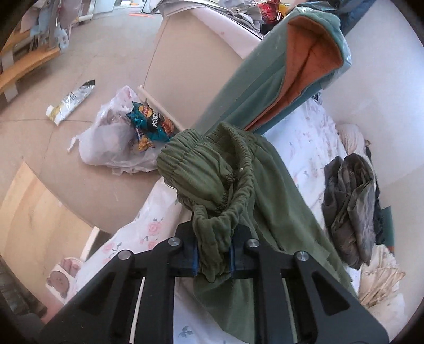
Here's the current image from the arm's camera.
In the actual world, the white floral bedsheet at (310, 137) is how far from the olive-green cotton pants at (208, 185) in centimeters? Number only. 45.1
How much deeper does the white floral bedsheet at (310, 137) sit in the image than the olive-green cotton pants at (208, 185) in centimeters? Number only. 32.2
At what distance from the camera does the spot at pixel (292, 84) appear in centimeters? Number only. 13.6
